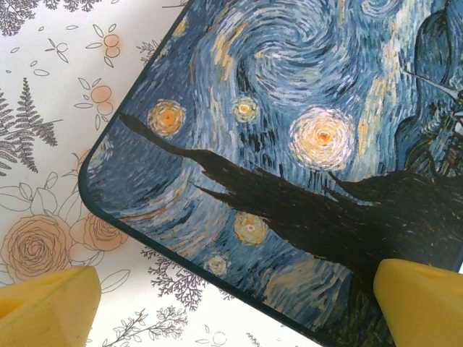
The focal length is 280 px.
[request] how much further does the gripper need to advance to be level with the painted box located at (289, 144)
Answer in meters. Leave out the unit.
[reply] 0.02
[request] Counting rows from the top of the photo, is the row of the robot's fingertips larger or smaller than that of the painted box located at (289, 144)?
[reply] larger
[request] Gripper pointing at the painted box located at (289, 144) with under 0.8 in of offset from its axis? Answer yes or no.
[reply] no
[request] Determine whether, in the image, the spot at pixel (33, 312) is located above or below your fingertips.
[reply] below
